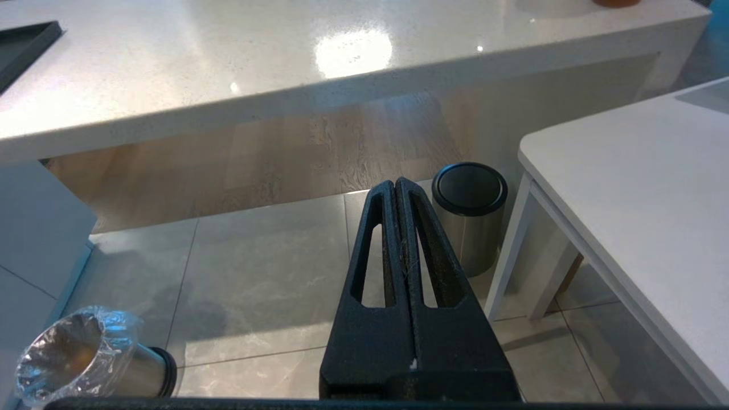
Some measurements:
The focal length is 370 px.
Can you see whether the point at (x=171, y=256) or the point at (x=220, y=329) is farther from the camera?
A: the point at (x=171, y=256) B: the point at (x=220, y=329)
A
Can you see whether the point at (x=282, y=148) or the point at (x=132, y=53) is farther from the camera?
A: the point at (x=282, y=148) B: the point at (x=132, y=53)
A
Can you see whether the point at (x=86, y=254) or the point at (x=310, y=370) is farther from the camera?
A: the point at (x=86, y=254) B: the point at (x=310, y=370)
A
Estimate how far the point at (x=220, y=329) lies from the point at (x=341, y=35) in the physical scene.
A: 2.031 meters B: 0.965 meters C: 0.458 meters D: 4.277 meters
B
